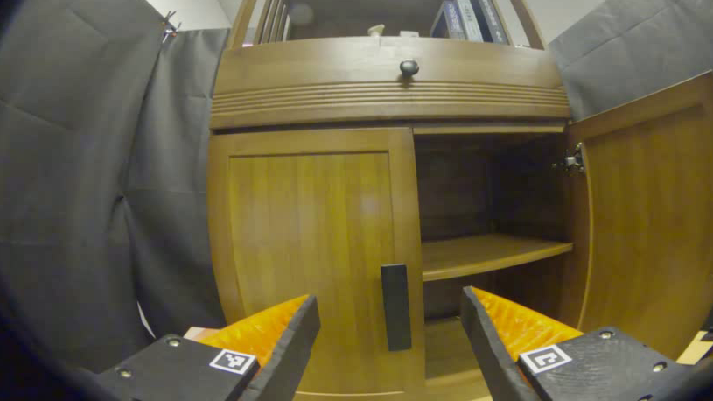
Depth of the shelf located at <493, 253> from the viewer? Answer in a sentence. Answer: The picture puts the shelf located at <493, 253> at a depth of 16.8 in.
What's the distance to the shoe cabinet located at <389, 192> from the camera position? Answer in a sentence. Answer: The shoe cabinet located at <389, 192> is at a depth of 14.1 in.
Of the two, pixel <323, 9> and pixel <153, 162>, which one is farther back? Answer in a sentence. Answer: In terms of distance to the camera, between pixel <323, 9> and pixel <153, 162> the larger belongs to pixel <153, 162>.
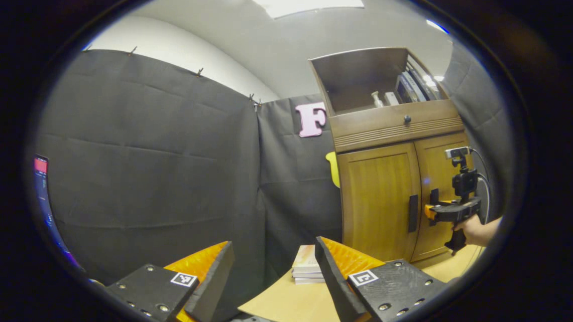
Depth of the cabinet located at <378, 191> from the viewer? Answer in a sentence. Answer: The picture puts the cabinet located at <378, 191> at a depth of 19.7 in.
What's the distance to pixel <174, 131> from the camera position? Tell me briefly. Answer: Pixel <174, 131> is at a depth of 27.5 in.
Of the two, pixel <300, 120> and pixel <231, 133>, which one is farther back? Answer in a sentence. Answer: In terms of distance to the camera, between pixel <300, 120> and pixel <231, 133> the larger belongs to pixel <300, 120>.
